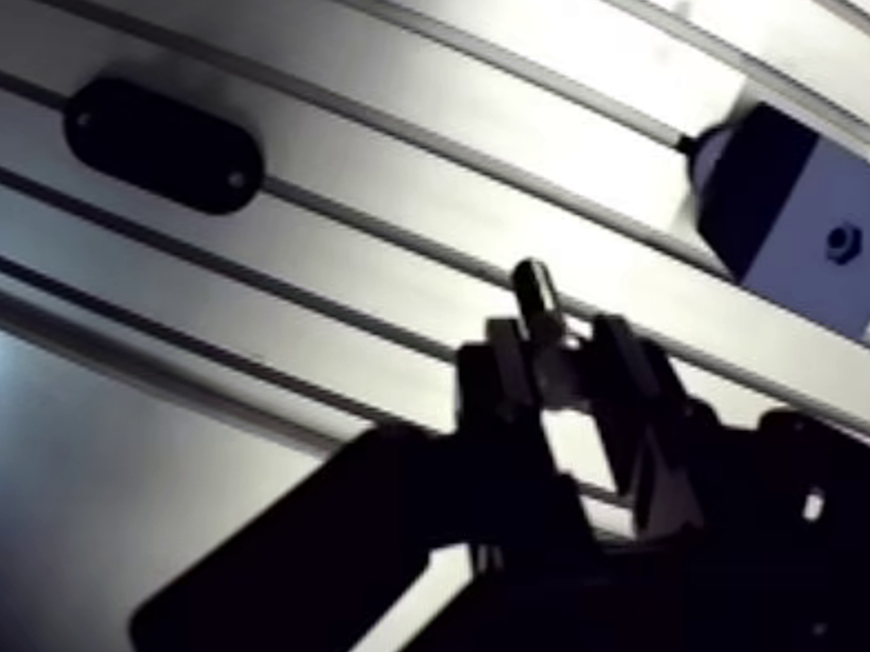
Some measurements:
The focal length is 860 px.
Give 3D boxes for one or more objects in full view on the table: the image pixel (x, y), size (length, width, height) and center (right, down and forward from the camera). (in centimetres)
black oval plate: [196, 158]; [10.2, 4.2, 2.5]; [-12.9, -8.5, 38.0] cm

